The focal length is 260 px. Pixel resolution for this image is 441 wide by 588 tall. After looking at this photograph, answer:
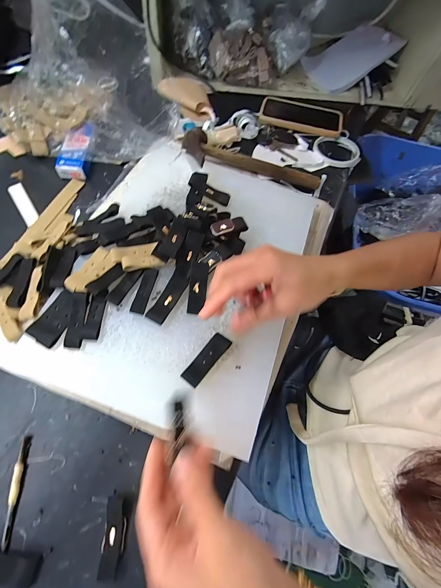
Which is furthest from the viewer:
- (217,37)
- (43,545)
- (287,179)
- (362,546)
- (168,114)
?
(217,37)

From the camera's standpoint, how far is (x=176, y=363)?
0.280 meters

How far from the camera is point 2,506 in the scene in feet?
0.825

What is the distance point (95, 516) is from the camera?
0.256 meters

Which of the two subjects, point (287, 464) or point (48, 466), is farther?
point (287, 464)

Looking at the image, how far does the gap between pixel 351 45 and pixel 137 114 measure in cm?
55.4

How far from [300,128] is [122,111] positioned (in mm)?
331

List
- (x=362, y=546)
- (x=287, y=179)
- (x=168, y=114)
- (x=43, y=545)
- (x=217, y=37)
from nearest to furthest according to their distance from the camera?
(x=43, y=545), (x=362, y=546), (x=168, y=114), (x=287, y=179), (x=217, y=37)

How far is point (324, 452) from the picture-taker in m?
0.351

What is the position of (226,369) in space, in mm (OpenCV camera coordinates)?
(6, 81, 282)

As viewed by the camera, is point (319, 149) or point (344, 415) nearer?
point (344, 415)

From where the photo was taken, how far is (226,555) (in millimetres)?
167

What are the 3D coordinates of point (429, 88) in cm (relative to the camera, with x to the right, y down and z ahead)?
(45.5, -44.8, 57.6)

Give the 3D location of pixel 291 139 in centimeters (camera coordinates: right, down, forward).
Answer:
(13.9, -30.3, 51.9)

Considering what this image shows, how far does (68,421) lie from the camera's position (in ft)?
0.940

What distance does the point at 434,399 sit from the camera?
213 mm

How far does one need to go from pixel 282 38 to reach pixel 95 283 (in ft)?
2.003

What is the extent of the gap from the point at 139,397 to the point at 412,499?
22.5cm

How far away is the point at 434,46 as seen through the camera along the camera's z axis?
1.690ft

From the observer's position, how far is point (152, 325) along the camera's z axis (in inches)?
11.61

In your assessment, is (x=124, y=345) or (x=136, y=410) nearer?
(x=136, y=410)

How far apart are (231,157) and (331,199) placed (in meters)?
0.191

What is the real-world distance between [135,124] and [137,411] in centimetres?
44.3
